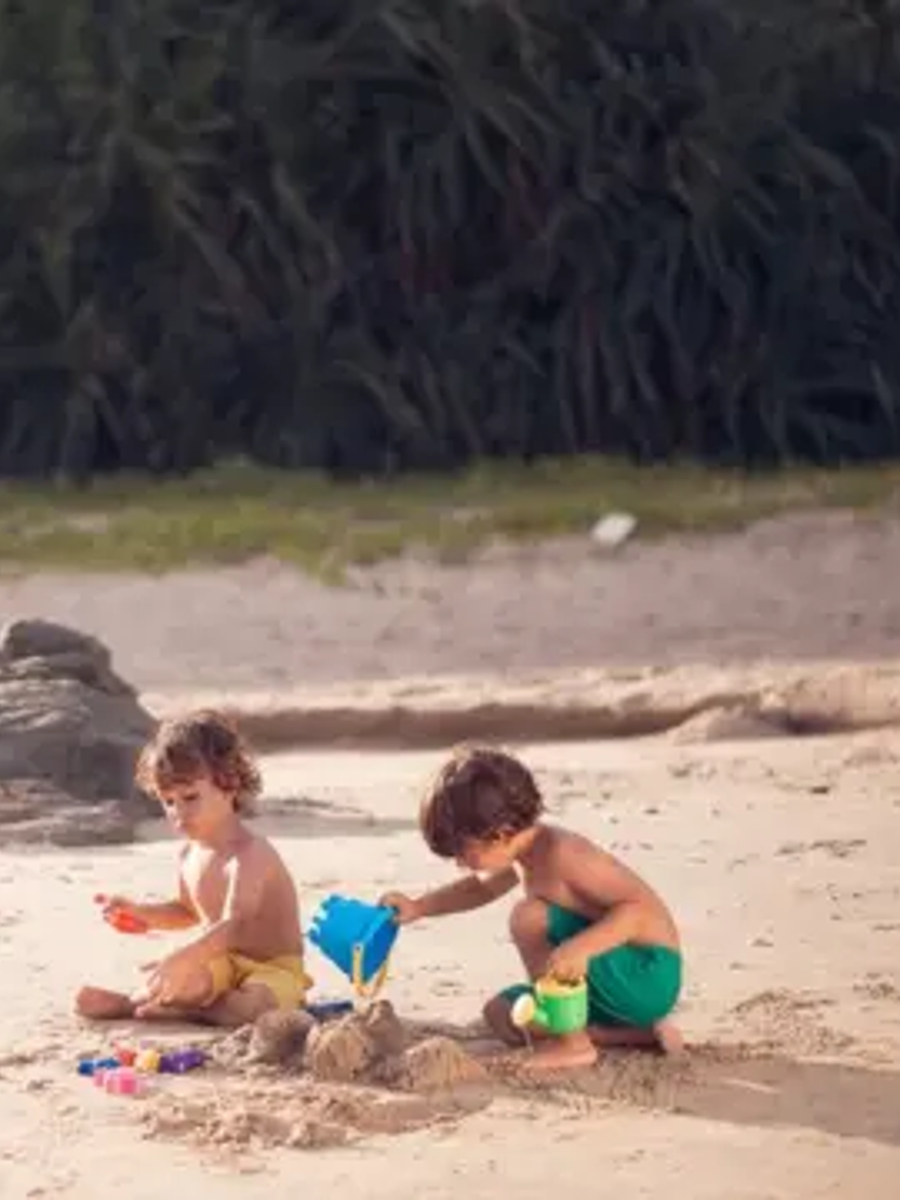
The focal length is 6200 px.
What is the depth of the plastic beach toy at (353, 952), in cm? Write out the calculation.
Endpoints: (391, 906), (360, 998)
True size ≈ 12.8 cm
Size in the image = √((391 - 360)² + (998 - 906)²) = 97 px
Depth = focal length · true size / size in the image = 6200 · 12.8 / 97 = 818.1 cm
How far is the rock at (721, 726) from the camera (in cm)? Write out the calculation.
Endpoints: (665, 733), (787, 724)
True size ≈ 26.4 cm
Size in the image = √((787 - 665)² + (733 - 724)²) = 122 px
Depth = focal length · true size / size in the image = 6200 · 26.4 / 122 = 1341.6 cm
